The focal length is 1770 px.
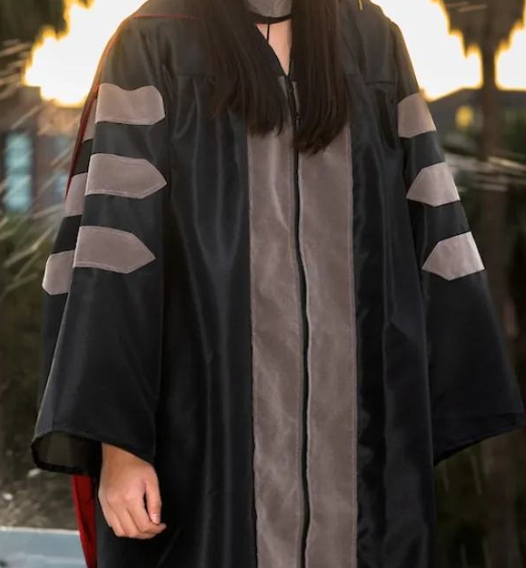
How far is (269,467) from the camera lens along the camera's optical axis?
2134 mm

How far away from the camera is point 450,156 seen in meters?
31.1

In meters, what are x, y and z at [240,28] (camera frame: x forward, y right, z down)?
(2.19, -0.03, -0.32)

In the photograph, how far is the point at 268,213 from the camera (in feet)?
7.08

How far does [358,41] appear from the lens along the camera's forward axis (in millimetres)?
2285

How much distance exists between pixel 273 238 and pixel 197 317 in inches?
5.3

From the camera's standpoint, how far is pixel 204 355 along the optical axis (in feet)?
6.95

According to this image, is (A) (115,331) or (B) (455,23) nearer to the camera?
(A) (115,331)

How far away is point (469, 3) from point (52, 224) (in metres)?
8.12

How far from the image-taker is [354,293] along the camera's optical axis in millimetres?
2175

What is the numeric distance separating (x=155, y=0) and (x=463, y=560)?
3228cm

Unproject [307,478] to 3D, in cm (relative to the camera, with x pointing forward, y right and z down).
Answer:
(215, 5, 24)

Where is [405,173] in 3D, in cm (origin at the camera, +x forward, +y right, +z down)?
(227, 18, -14)

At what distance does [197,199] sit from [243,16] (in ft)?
0.81

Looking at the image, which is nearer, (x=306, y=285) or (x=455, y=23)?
(x=306, y=285)

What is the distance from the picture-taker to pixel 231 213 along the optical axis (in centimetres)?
215

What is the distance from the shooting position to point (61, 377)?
206 centimetres

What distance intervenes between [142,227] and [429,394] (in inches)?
17.3

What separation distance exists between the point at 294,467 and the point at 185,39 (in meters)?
0.55

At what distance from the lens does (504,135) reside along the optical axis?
31.3 m
